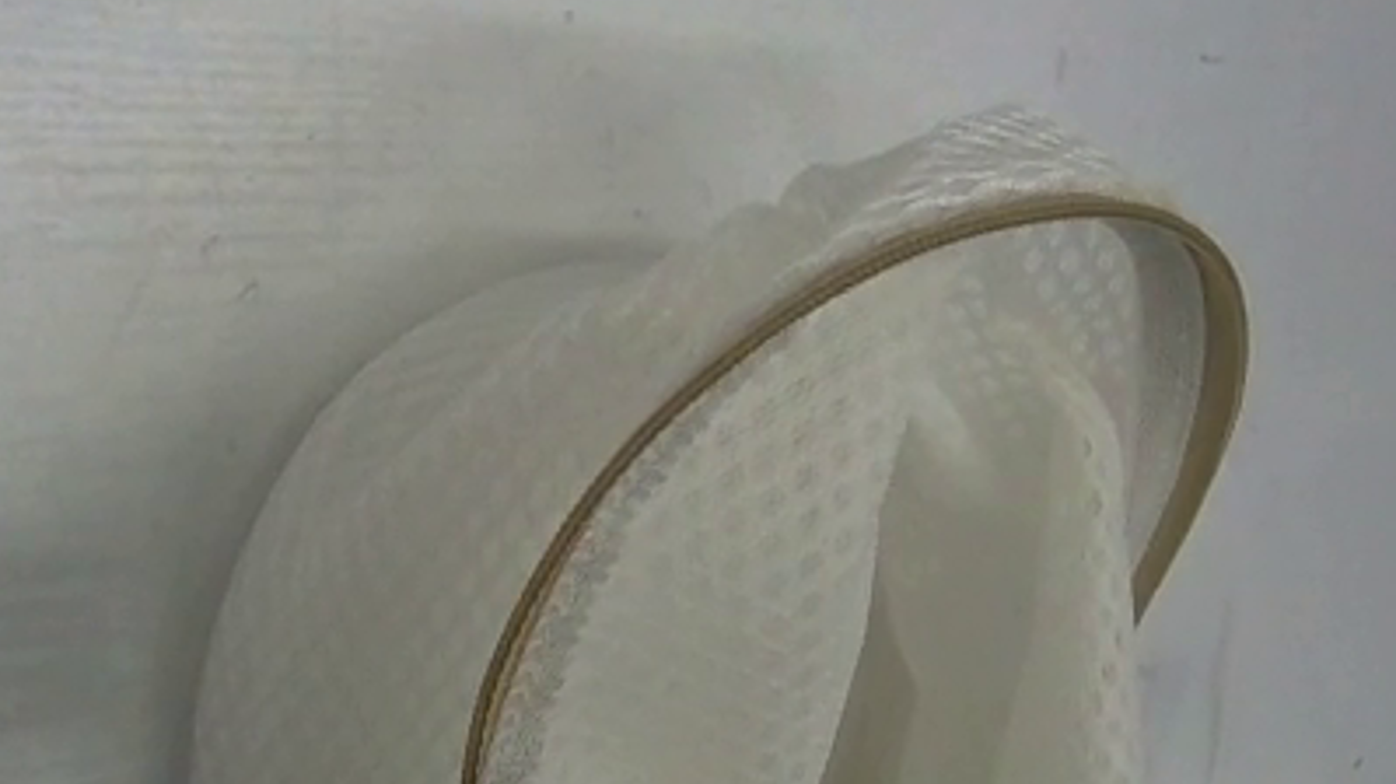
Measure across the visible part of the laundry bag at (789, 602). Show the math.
Physical span ≈ 12.5 cm
Edges: (257, 529), (1131, 649)
Span in pixels = √((1131 - 257)² + (649 - 529)²) = 882 px
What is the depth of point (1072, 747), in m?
0.192
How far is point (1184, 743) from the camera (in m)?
0.370
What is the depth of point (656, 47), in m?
0.232
